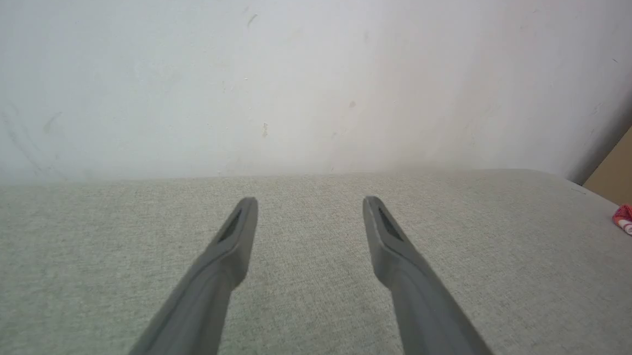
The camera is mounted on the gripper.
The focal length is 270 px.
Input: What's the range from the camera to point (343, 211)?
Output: It's about 22.5 cm away.
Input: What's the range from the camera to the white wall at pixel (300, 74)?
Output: It's about 34.1 cm away.
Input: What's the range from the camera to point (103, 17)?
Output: It's about 24.1 cm away.
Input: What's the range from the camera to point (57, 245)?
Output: It's about 15.4 cm away.
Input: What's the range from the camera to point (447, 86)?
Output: It's about 44.3 cm away.
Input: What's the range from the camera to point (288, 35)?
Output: It's about 30.9 cm away.
